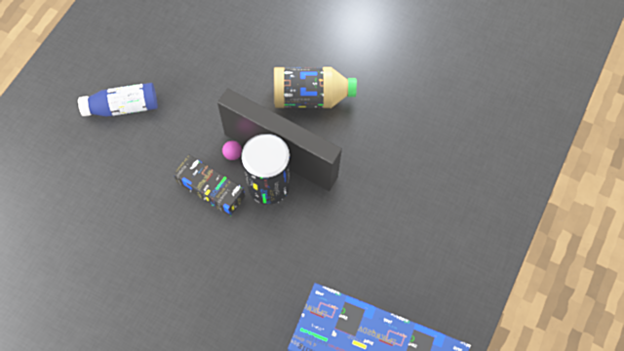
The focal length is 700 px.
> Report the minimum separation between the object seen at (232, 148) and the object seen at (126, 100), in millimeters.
130
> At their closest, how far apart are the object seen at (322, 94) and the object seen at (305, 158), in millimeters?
45
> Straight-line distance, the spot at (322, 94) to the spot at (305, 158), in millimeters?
127
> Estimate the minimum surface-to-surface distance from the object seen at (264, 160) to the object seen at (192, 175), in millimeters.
8
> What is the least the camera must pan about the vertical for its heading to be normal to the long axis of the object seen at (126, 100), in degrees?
11
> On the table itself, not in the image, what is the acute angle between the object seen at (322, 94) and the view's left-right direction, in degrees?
1
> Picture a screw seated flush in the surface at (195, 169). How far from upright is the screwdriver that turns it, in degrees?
0
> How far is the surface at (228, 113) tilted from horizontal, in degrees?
89
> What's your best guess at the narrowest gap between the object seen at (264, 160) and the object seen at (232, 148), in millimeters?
31
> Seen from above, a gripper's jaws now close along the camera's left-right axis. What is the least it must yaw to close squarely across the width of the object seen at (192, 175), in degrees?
59
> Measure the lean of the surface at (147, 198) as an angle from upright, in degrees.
90
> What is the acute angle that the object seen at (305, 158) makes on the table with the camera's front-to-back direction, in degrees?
62
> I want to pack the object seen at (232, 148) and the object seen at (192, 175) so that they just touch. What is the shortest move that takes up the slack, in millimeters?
33
